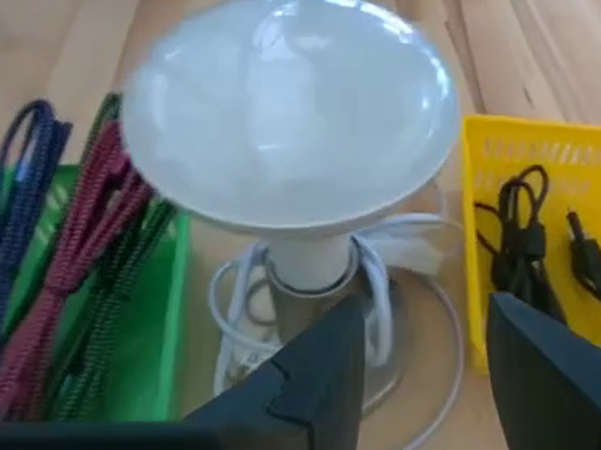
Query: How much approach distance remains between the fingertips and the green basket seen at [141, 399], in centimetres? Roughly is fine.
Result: Roughly 10 cm ahead of the tips.
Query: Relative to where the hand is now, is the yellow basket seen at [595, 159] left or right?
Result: It's right for the yellow basket seen at [595, 159].
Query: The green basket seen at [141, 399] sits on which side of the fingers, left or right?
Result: Confirmed: left.
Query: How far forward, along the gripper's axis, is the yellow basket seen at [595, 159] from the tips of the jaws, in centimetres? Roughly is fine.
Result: Approx. 22 cm.
